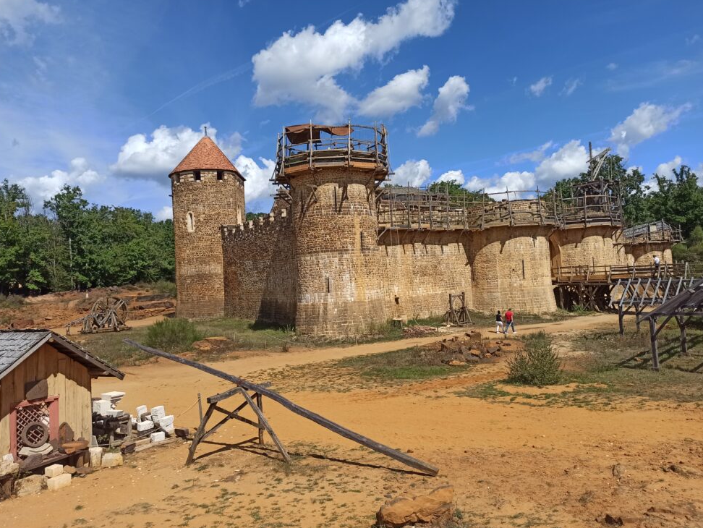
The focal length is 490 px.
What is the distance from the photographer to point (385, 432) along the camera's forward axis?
31.4 feet

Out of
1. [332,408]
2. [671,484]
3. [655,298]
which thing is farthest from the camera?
[655,298]

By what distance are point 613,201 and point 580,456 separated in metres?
36.3

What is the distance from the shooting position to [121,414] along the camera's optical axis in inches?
387

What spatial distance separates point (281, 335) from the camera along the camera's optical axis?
2251 centimetres

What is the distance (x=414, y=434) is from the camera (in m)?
9.44

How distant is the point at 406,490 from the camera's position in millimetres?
6921

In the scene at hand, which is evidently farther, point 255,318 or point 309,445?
point 255,318

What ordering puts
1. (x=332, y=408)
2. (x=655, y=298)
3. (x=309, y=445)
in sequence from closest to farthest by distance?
(x=309, y=445)
(x=332, y=408)
(x=655, y=298)

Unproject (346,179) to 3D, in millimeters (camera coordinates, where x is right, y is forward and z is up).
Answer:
(-241, 21642, 3691)

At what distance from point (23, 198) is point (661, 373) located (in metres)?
79.0

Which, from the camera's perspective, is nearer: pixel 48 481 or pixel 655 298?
pixel 48 481

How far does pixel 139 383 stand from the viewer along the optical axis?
50.3 ft

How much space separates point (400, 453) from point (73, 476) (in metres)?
5.43

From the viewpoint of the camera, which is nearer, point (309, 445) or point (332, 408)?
point (309, 445)

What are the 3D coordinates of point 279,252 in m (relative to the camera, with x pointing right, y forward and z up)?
(-3.80, 26.10, 0.63)

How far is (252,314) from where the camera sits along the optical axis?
2813 cm

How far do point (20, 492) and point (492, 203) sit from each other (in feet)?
82.1

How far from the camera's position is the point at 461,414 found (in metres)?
10.6

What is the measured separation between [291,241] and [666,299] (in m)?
16.1

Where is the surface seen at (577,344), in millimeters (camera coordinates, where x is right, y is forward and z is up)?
(8096, 17807, -2889)

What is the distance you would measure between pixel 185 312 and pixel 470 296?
17106mm

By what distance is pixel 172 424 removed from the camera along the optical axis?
1039 cm
